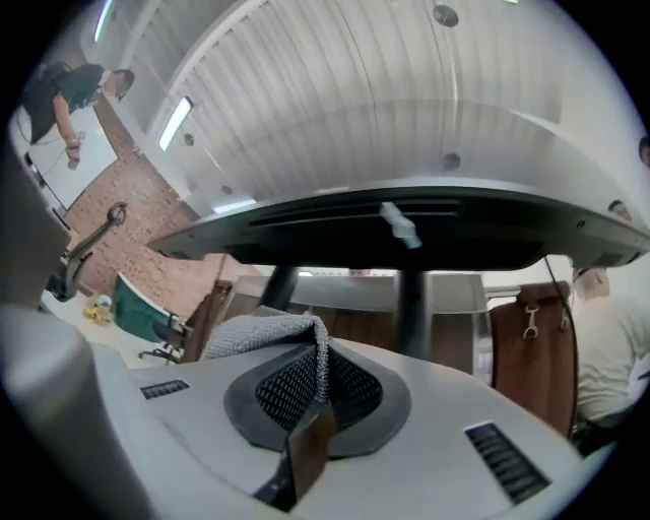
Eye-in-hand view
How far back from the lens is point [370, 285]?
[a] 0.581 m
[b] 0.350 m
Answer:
b
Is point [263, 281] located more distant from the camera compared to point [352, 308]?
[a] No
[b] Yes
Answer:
b
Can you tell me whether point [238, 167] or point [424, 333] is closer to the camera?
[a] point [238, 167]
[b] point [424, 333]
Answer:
b
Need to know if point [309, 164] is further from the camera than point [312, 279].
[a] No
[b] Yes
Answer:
b
